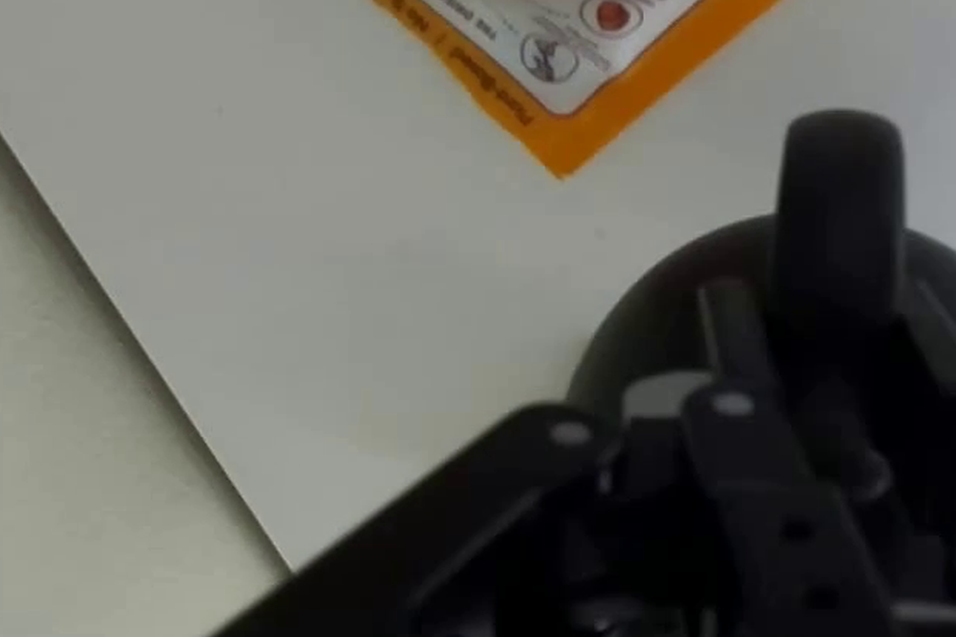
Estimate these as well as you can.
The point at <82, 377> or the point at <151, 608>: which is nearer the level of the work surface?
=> the point at <82, 377>
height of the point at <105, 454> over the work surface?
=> approximately 0.028 m
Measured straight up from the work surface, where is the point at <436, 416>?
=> approximately 0.000 m
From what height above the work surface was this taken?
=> approximately 0.246 m
